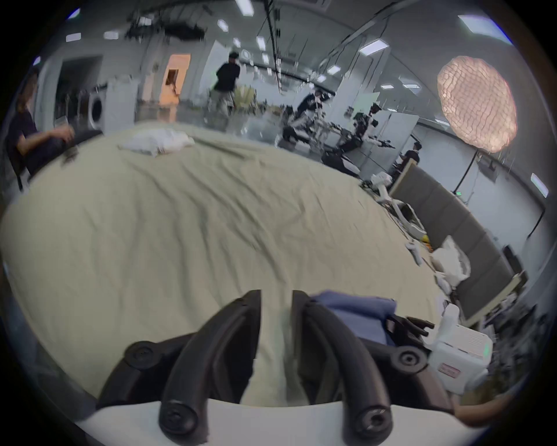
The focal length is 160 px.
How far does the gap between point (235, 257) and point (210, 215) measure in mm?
110

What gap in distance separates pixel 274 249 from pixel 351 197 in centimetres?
57.4

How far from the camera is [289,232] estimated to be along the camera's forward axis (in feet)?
1.177

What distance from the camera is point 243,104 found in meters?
5.169

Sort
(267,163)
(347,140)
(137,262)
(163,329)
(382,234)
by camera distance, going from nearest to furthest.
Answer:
(163,329) < (137,262) < (382,234) < (267,163) < (347,140)

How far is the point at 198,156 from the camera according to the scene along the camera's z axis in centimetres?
49.3

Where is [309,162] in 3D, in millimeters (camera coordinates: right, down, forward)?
(180, -361, 920)

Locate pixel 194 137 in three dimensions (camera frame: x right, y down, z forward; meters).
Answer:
(-0.388, -0.397, 0.628)

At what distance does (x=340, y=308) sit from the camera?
0.203m

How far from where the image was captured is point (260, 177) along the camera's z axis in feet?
1.685

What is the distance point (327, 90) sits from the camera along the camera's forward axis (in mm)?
5041

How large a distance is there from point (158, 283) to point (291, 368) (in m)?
0.207

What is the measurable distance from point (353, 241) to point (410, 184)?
103.4 centimetres

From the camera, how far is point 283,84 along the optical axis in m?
4.903

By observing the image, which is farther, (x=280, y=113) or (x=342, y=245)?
(x=280, y=113)

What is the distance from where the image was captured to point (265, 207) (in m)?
0.398

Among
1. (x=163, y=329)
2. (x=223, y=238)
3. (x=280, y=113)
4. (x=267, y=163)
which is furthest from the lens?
(x=280, y=113)

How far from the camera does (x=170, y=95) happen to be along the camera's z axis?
4.202 metres

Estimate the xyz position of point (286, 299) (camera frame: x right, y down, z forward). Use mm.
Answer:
(12, 117, 235)

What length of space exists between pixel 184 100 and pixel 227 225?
7330 millimetres

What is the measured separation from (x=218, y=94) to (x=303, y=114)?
3.473 meters

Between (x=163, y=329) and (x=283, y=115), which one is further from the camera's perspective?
(x=283, y=115)
